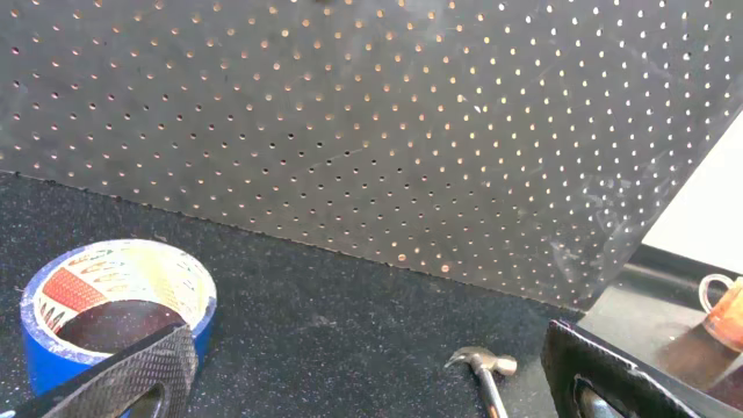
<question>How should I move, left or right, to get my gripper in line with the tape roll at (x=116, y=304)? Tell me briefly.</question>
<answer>Left!</answer>
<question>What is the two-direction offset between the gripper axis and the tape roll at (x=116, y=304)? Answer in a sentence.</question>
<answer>You'd move 16.9 cm left and 9.8 cm down.</answer>
